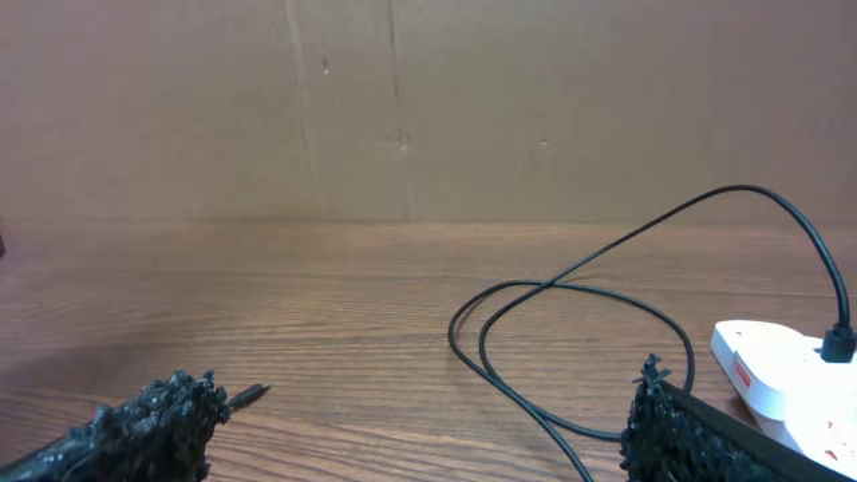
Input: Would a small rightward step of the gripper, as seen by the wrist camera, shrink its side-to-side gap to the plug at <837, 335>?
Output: Yes
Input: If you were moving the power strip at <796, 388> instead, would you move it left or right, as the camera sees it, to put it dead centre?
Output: Left
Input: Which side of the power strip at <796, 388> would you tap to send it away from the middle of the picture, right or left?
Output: Left
